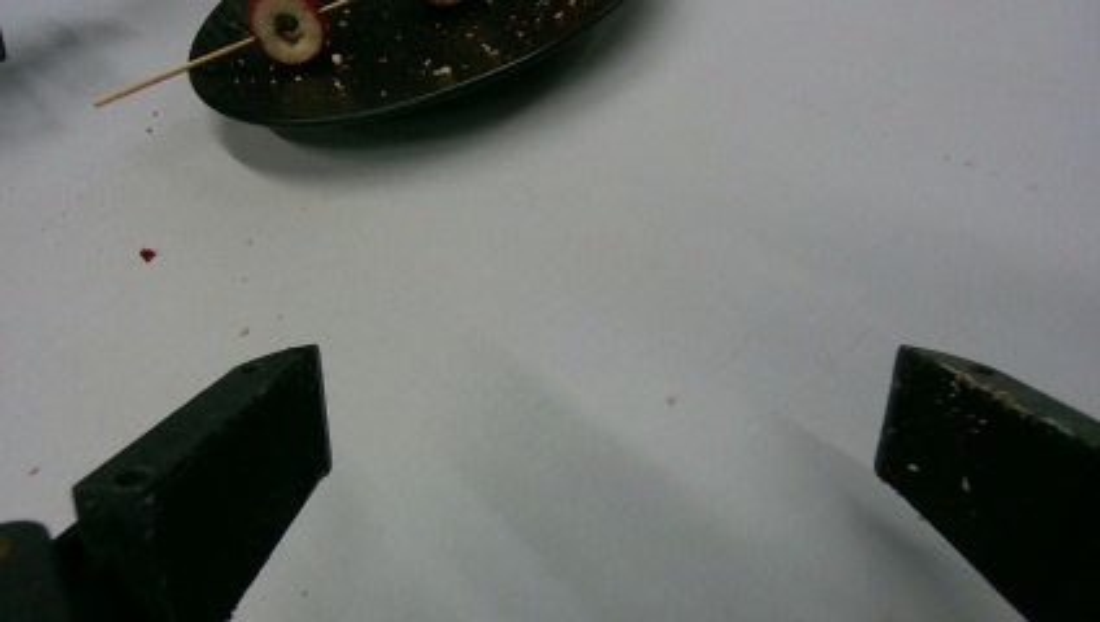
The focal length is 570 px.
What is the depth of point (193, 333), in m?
0.171
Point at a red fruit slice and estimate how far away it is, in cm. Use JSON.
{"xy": [289, 27], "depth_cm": 22.6}
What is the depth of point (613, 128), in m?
0.187
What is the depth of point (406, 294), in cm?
16.2
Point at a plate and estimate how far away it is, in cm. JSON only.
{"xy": [413, 53], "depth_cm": 22.5}
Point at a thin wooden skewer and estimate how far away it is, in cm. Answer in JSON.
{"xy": [232, 47], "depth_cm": 23.8}
